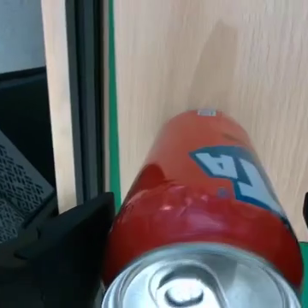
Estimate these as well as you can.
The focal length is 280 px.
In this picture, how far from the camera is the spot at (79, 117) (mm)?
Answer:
188
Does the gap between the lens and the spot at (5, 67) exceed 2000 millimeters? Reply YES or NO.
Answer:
NO
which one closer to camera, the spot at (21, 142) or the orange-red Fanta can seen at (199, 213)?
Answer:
orange-red Fanta can seen at (199, 213)
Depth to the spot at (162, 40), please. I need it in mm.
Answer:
145
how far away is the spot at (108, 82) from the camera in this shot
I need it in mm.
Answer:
167
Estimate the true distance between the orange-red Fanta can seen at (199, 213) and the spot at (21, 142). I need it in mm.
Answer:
579
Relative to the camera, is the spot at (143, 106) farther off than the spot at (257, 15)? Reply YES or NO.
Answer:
YES
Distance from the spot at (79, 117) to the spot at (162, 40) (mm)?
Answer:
76
